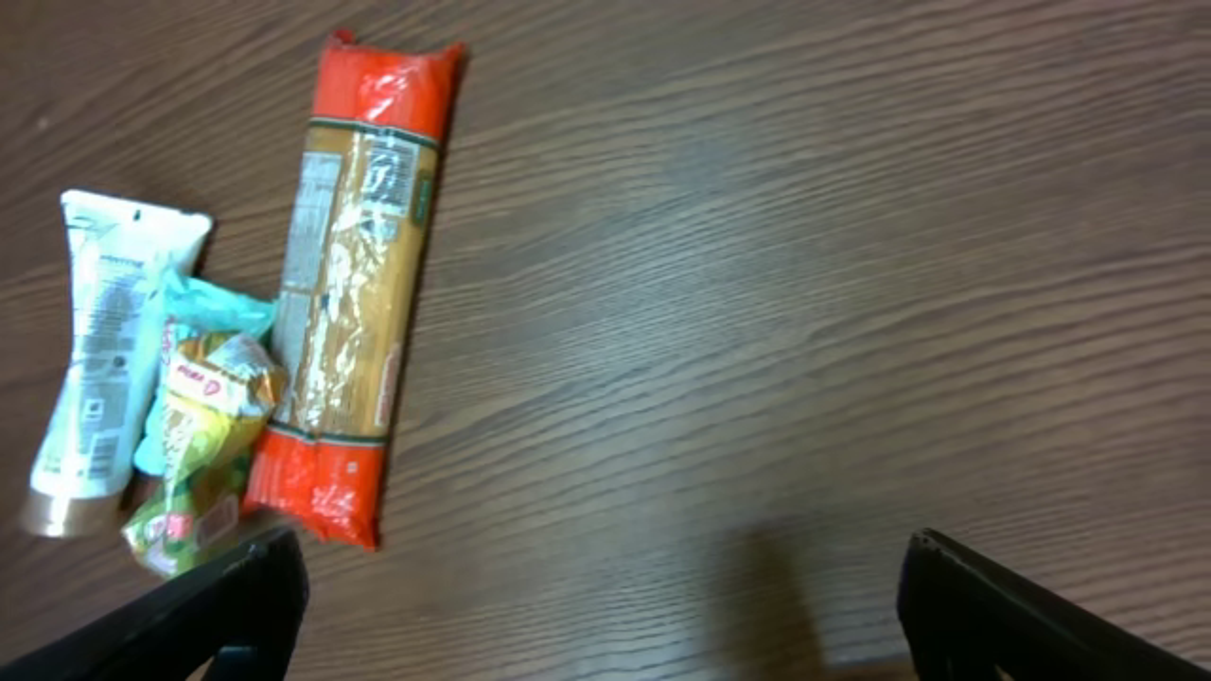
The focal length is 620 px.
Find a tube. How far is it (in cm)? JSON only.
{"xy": [137, 239], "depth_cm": 37.8}
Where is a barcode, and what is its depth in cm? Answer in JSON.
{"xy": [392, 152], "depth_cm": 35.3}
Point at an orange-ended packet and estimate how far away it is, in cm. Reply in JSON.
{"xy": [364, 201], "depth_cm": 35.2}
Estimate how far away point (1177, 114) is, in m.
0.32
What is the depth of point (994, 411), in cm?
32.1
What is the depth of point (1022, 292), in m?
0.32
